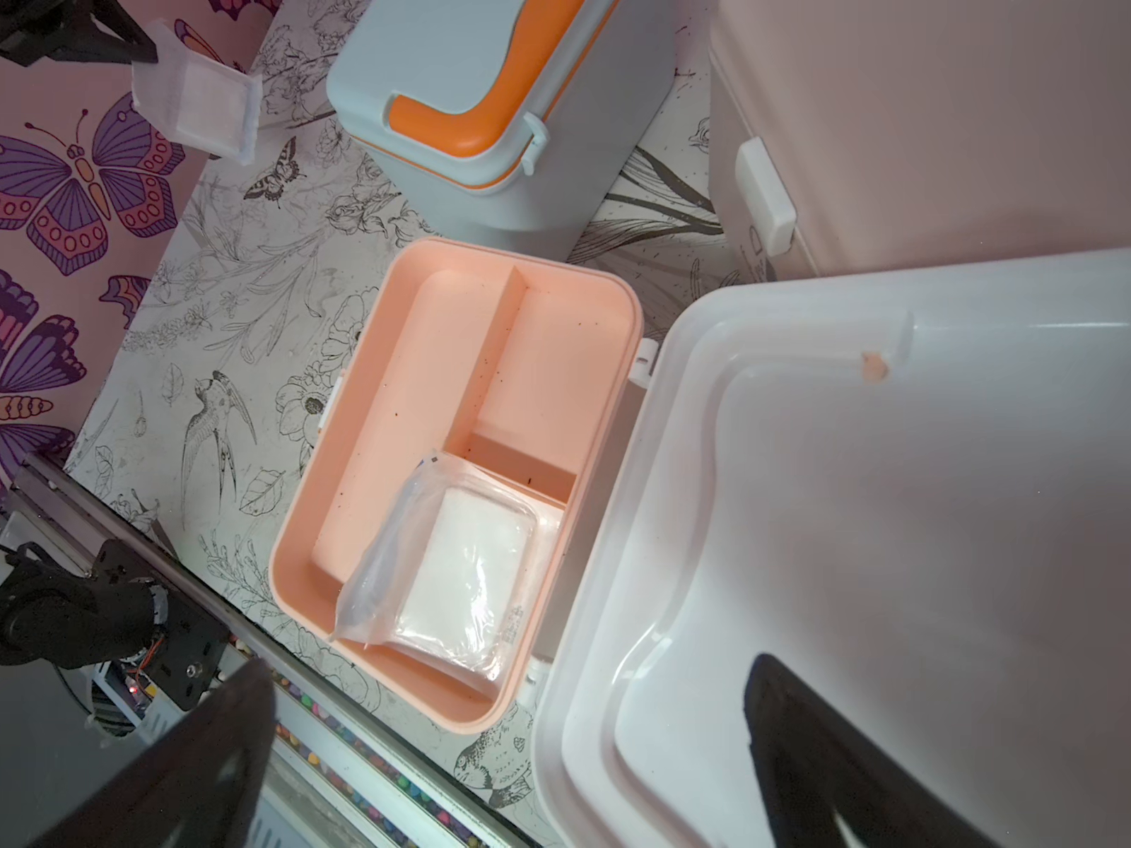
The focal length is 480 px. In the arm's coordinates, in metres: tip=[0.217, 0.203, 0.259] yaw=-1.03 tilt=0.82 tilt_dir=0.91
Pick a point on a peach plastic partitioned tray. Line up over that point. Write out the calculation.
Peach plastic partitioned tray: pixel (497, 345)
Going straight down, the gripper lands at: (616, 623)
Offset right in the image ~ -0.060 m
Offset up in the image ~ 0.135 m
Image right, in the arm's axes = (cos(yaw), sin(yaw)) = (cos(-1.03), sin(-1.03)) = (0.515, -0.857)
Image up, in the arm's axes = (-sin(yaw), cos(yaw)) = (0.857, 0.515)
Move = offset right * image right + offset up * image up = -0.060 * (0.515, -0.857) + 0.135 * (0.857, 0.515) = (0.085, 0.121) m
Target = tip + move = (0.217, 0.203) + (0.085, 0.121) = (0.302, 0.324) m
Length of the move = sqrt(0.085**2 + 0.121**2) = 0.148 m
Already lined up (within 0.02 m)? 0.148 >= 0.02, so no
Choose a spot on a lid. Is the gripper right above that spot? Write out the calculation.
Lid: pixel (441, 72)
Going straight down, the gripper lands at: (616, 623)
Offset right in the image ~ -0.078 m
Offset up in the image ~ 0.280 m
Image right, in the arm's axes = (cos(yaw), sin(yaw)) = (cos(-1.03), sin(-1.03)) = (0.515, -0.857)
Image up, in the arm's axes = (-sin(yaw), cos(yaw)) = (0.857, 0.515)
Move = offset right * image right + offset up * image up = -0.078 * (0.515, -0.857) + 0.280 * (0.857, 0.515) = (0.200, 0.211) m
Target = tip + move = (0.217, 0.203) + (0.200, 0.211) = (0.417, 0.414) m
Length of the move = sqrt(0.200**2 + 0.211**2) = 0.291 m
Lined up (within 0.02 m)? 0.291 >= 0.02, so no
